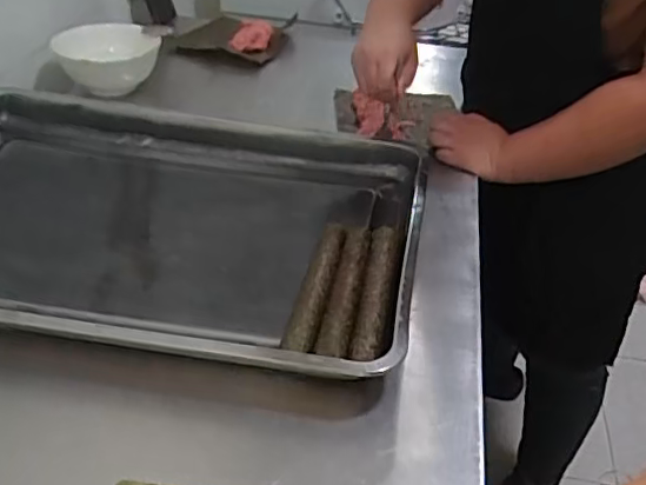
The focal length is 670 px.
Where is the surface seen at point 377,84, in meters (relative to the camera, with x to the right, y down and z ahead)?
(0.065, -0.188, 0.791)

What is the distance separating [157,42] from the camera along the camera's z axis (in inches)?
40.10

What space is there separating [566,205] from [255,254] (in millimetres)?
440

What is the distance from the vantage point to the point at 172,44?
1.14m

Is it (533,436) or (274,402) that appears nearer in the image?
(274,402)

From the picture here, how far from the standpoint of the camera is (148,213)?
2.477 feet

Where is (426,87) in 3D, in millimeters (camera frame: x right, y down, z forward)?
(173, -258, 1106)

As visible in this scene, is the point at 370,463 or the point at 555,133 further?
the point at 555,133

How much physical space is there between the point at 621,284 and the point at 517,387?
2.179ft

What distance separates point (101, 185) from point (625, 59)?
0.62m

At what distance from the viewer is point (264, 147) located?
859mm

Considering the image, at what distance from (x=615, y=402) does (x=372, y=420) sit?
130.9 centimetres

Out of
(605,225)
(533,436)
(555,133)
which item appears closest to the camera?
(555,133)

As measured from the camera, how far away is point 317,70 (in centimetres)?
114.3

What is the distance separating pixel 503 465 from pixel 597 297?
63.5 centimetres

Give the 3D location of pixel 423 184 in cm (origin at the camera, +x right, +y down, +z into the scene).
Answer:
(11.5, -6.7, 76.3)

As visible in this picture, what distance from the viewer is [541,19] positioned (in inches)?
30.69

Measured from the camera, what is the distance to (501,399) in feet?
5.13

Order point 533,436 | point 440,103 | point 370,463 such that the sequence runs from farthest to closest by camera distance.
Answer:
point 533,436 > point 440,103 > point 370,463

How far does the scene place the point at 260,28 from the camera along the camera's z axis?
3.932 feet

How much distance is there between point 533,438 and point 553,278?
0.39 metres

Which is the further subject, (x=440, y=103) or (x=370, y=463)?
(x=440, y=103)

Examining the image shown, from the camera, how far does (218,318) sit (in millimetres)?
632
